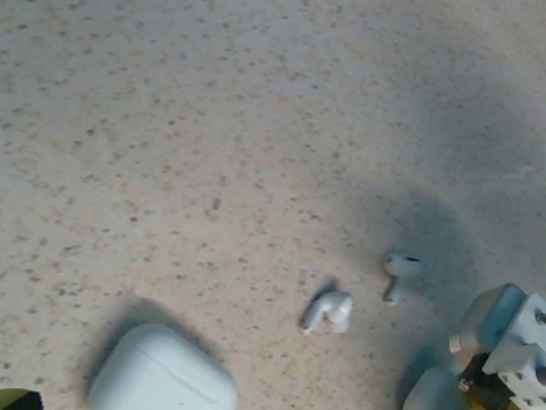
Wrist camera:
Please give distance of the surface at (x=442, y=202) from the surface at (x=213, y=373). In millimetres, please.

216 mm

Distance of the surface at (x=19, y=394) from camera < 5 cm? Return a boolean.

false

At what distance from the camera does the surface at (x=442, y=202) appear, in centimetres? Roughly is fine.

38 cm

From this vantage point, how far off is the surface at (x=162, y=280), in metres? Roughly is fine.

0.24 m

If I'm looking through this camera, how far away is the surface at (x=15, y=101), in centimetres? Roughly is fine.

21 cm

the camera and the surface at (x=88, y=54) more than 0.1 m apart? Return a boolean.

true

